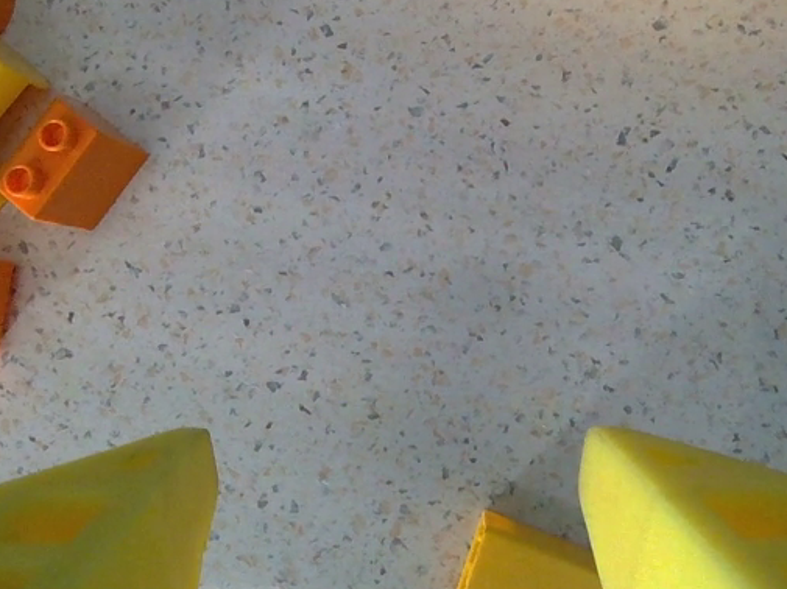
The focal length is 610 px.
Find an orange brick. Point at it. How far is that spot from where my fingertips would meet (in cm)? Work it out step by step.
Where the fingertips would meet: at (396, 458), depth: about 9.3 cm
Orange brick: at (75, 164), depth: about 17.2 cm
Forward = object depth - fingertip depth = 17.2 - 9.3 = 7.9 cm
Right of the fingertips: about -9.0 cm
Down from the fingertips: about -5.4 cm
Distance = sqrt(forward^2 + right^2 + down^2) = sqrt(7.9^2 + (-9.0)^2 + (-5.4)^2) = 13.1 cm
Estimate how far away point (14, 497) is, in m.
0.069
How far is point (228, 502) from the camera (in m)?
0.184
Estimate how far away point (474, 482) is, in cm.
17.5
